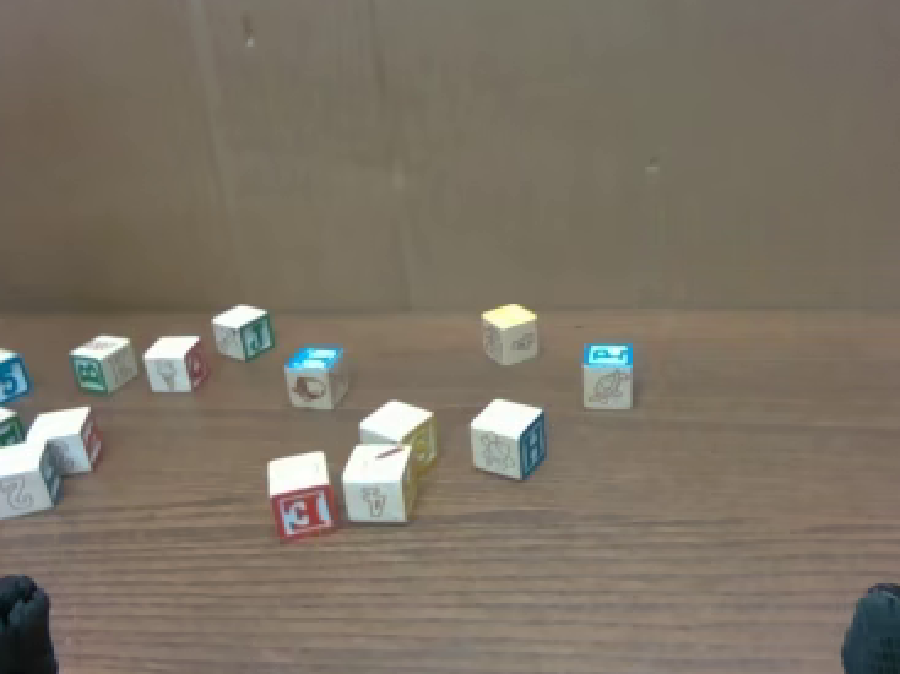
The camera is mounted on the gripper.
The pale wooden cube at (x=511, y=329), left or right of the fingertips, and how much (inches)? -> right: 1.0 inches
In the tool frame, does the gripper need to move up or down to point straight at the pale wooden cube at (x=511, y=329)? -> down
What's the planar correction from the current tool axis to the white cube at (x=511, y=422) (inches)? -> right: 0.8 inches / down: 6.1 inches
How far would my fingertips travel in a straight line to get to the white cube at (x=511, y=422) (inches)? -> approx. 13.3 inches
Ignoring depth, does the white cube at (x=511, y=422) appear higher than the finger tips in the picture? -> yes
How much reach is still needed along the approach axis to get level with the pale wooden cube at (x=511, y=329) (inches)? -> approx. 16.5 inches
